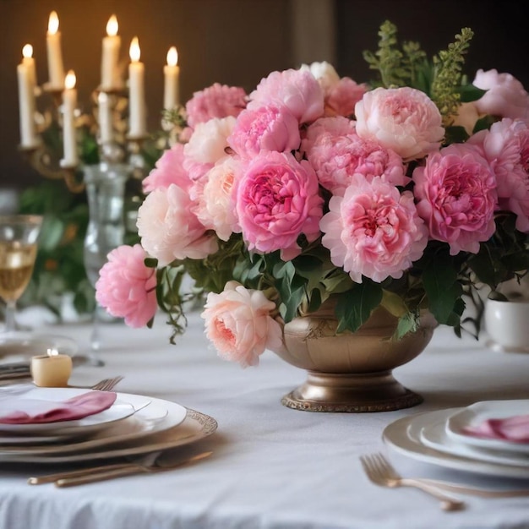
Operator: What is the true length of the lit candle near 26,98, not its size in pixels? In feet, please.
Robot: roughly 0.7 feet
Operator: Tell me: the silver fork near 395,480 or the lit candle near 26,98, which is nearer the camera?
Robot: the silver fork
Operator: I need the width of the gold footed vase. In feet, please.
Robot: roughly 0.6 feet
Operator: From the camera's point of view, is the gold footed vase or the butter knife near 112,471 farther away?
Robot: the gold footed vase
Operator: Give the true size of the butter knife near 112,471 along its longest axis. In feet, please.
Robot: roughly 0.7 feet
